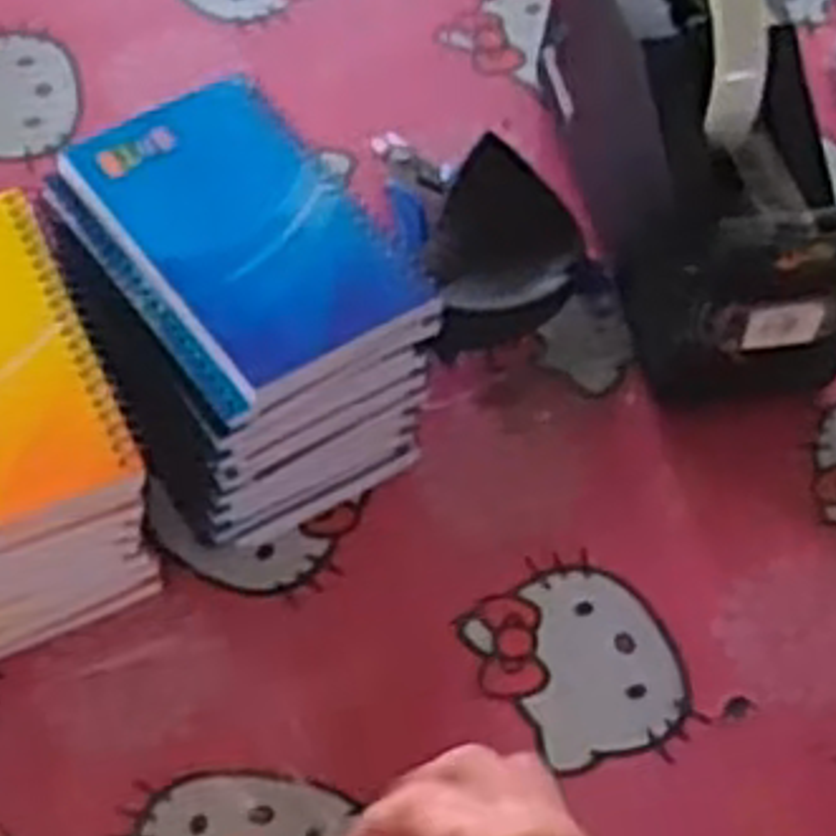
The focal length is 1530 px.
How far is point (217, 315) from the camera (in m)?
0.54
